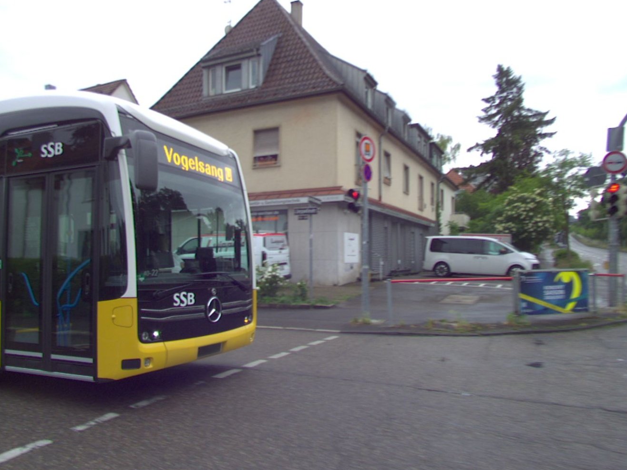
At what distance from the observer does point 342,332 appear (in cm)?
1016

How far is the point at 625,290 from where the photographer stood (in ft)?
38.5

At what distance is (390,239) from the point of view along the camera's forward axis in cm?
2351

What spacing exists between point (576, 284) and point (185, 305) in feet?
28.6

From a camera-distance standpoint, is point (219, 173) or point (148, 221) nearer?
point (219, 173)

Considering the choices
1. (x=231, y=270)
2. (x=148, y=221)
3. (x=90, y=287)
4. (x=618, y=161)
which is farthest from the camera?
(x=618, y=161)

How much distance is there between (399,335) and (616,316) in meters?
5.31

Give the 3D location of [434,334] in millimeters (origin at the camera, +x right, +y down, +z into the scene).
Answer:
(2403, 1942, 9577)

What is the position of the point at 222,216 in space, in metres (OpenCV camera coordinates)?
(-1.26, -0.26, 6.58)

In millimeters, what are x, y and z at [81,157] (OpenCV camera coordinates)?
(-2267, -741, 4564)

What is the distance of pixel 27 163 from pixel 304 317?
27.0ft

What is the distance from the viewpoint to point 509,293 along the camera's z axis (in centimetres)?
1663

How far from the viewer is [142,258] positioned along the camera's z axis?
666cm

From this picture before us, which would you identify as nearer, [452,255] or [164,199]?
[164,199]

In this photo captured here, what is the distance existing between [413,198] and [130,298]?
82.4 feet

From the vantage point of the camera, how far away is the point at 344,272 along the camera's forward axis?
59.2 feet

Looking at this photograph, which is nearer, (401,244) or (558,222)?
(401,244)

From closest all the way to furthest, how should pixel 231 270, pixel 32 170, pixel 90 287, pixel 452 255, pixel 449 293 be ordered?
1. pixel 90 287
2. pixel 32 170
3. pixel 231 270
4. pixel 449 293
5. pixel 452 255

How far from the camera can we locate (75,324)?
6.68 m

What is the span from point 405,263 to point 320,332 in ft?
54.6

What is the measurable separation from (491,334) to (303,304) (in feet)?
18.1

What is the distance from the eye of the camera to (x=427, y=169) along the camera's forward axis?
31680 mm

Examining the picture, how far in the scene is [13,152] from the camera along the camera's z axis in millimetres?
4932
